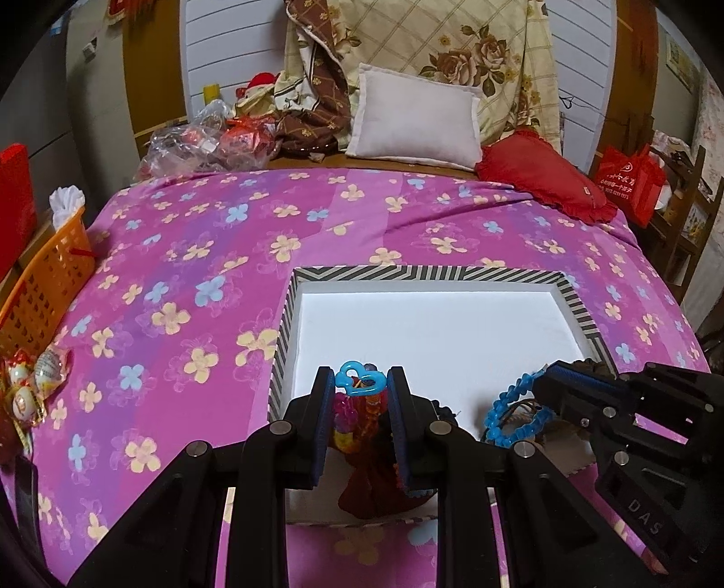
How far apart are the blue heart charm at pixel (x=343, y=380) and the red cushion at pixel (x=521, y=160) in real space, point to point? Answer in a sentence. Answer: The vector from the blue heart charm at pixel (x=343, y=380) to the red cushion at pixel (x=521, y=160) has a length of 0.750 meters.
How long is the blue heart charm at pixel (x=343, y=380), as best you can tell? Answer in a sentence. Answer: From one end to the other, the blue heart charm at pixel (x=343, y=380) is roughly 0.022 meters.
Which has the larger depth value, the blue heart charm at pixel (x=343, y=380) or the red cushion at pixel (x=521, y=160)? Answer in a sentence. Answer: Of the blue heart charm at pixel (x=343, y=380) and the red cushion at pixel (x=521, y=160), the camera is farther from the red cushion.
